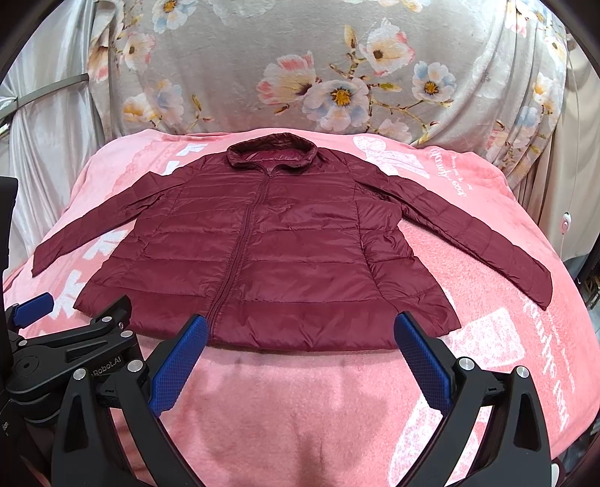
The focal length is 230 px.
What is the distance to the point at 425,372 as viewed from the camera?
73 millimetres

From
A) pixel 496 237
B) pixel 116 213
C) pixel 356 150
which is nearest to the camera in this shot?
pixel 496 237

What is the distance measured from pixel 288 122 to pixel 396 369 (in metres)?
0.749

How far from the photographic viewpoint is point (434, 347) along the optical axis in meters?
0.075

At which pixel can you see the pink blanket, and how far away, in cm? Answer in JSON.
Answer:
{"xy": [300, 405], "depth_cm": 18.3}

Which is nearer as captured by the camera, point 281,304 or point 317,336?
point 317,336

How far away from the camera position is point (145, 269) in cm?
27.7

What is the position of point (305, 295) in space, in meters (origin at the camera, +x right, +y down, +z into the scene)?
(0.004, 0.048, 0.252)

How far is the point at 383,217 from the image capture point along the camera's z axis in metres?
0.346

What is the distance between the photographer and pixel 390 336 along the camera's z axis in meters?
0.206

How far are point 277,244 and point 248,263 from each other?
2.03 inches

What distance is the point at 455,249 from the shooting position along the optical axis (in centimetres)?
34.7

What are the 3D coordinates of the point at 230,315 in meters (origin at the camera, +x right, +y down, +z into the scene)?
(-0.071, 0.064, 0.217)

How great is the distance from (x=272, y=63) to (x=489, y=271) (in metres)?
0.728

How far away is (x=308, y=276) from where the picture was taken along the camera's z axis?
0.895 ft

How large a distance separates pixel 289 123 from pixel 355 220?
52.7 cm

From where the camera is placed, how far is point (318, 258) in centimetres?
29.9

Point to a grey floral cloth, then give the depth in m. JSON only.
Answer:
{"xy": [338, 75], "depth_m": 0.540}

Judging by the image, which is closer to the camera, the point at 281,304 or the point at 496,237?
the point at 281,304
